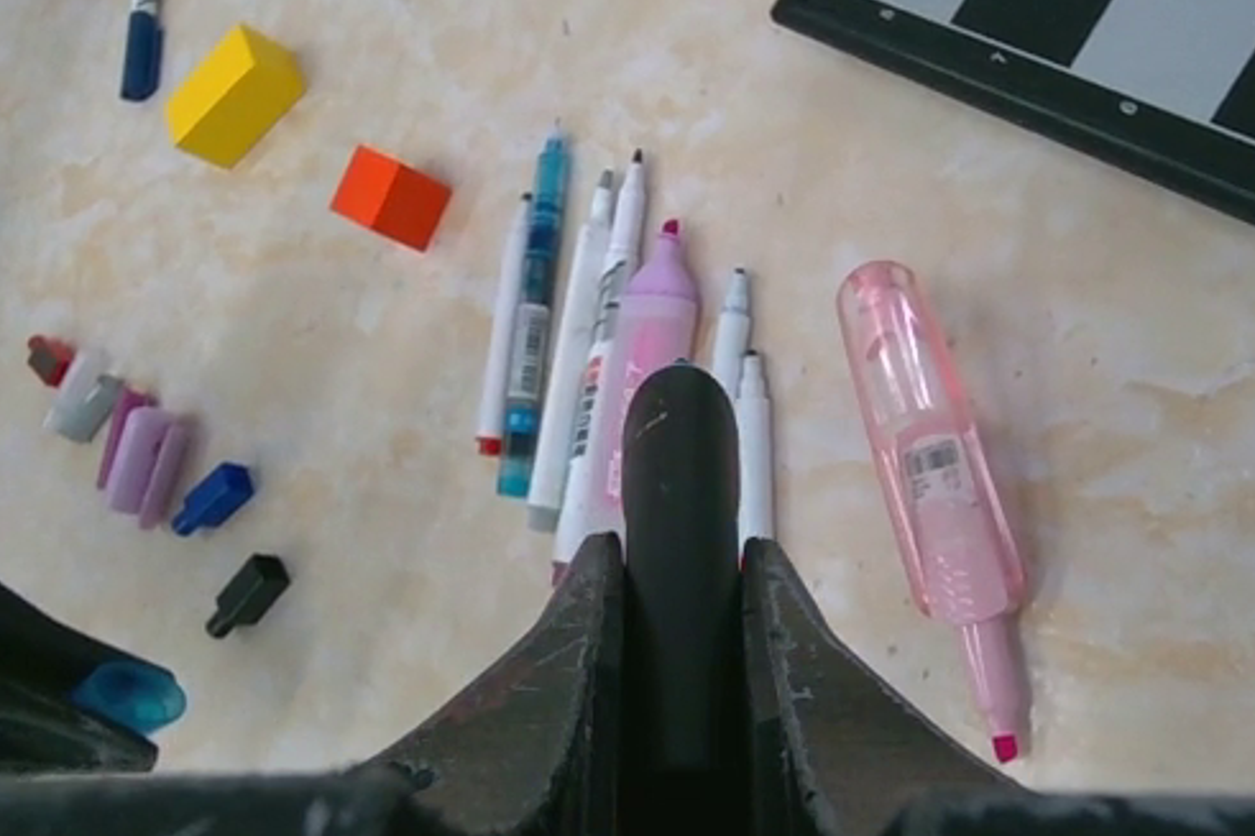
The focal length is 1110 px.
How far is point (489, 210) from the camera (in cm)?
37.4
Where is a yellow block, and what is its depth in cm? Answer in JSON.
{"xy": [233, 98], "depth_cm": 42.6}
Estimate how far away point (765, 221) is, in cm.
31.9
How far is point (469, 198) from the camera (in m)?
0.380
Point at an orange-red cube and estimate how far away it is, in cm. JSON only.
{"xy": [389, 195], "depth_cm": 36.4}
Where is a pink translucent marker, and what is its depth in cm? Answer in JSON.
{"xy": [947, 525], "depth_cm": 25.9}
